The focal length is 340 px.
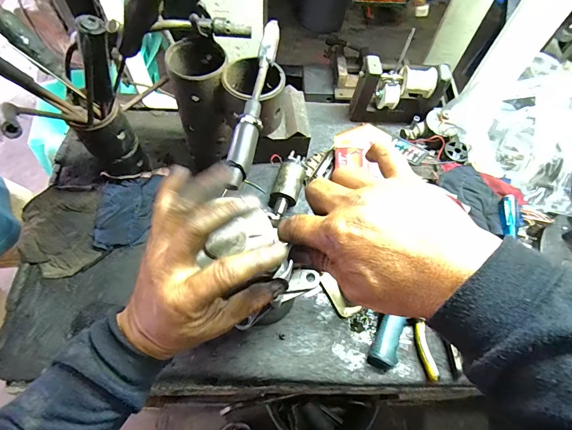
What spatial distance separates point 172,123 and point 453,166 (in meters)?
0.58

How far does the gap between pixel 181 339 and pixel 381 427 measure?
1221 millimetres

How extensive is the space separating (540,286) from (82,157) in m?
0.74

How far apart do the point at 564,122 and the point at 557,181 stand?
105 millimetres

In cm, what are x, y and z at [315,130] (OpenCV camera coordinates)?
(6.4, -18.6, 76.0)

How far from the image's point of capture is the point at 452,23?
3.397 feet

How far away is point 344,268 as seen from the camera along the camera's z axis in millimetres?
228

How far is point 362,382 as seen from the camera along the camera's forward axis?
0.53 meters

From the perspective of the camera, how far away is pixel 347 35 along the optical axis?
2.16m

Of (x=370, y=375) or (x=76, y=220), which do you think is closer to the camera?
(x=370, y=375)

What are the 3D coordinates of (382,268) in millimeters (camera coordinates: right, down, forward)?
(58, 33, 209)

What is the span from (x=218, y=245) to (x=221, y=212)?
1.80 inches

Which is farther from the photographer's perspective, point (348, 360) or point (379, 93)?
point (379, 93)

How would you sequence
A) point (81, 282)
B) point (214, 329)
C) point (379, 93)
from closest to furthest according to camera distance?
point (214, 329) → point (81, 282) → point (379, 93)

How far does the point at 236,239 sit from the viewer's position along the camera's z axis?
0.919 ft

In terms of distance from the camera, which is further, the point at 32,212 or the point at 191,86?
the point at 32,212

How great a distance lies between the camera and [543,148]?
0.65 meters

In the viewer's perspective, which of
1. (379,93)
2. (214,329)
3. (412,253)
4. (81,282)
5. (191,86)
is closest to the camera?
(412,253)

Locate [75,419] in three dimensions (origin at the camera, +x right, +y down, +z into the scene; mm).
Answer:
(-158, 153, 254)

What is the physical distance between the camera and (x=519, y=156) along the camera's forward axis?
0.68 metres

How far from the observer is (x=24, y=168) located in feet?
5.44

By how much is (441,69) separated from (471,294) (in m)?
0.59

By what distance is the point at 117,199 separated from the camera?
61.4cm
